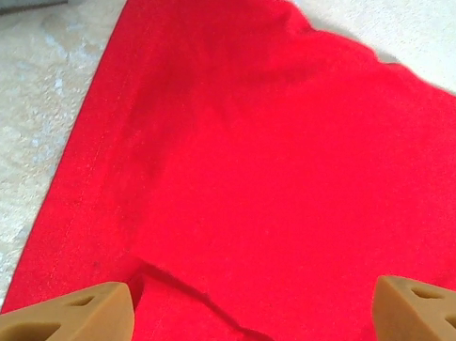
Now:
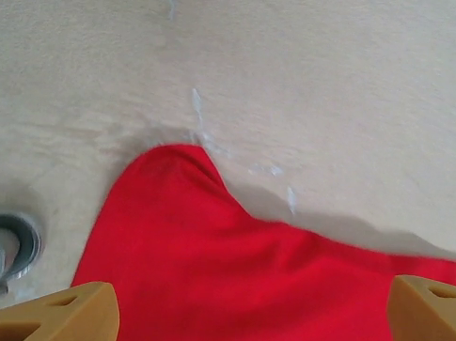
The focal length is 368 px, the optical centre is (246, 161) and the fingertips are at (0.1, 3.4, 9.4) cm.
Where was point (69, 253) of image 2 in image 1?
[113, 1]
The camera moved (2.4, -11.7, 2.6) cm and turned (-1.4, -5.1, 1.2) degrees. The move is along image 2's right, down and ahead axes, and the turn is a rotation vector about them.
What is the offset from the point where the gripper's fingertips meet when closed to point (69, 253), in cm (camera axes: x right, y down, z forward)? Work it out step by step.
In image 1: (113, 1)
Lens distortion: small
Corrected for the turn = (113, 1) rotated by (1.4, 5.1, -1.2) degrees = (144, -3)
Shift in y = -3 - 253 = -256 px
Pixels from centre = -3 - 161 = -164 px
Depth = (focal length × move down - pixels from centre × move ahead) / shift = (368 × (-11.7) - (-164) × 2.6) / (-256) = (-4305.6 - (-426.4)) / (-256) = -3879.2 / (-256) = 15.2 cm
Right of the camera = (x - centre x) × depth / focal length = (69 - 246) × 15.2 / 368 = -7.3 cm
Down from the camera = (y - centre y) × depth / focal length = (253 - 161) × 15.2 / 368 = 3.8 cm
Offset = (right, down, depth) - fingertips = (-7.3, 3.8, 15.2) - (0.1, 3.4, 9.4) = (-7.4, 0.4, 5.8) cm
Would the fingertips close on that exact spot? no
